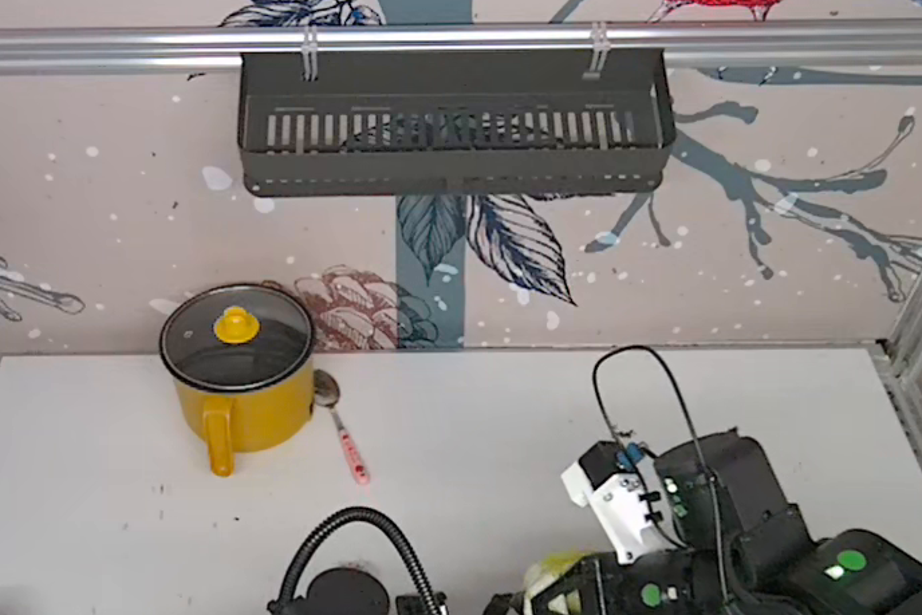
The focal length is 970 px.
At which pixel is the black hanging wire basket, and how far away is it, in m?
(456, 127), 1.062 m
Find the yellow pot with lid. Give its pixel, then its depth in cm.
(239, 357), 110.4 cm
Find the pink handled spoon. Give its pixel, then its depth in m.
(326, 389), 1.187 m
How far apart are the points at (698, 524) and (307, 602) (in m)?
0.257
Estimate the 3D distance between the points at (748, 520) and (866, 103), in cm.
64.1
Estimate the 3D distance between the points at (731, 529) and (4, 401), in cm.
93.3
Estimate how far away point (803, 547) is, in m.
0.609
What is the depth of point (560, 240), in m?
1.164
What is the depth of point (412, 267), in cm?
118.2
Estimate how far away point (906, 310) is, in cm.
121.5
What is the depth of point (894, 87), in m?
1.007
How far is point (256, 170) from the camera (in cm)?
92.1
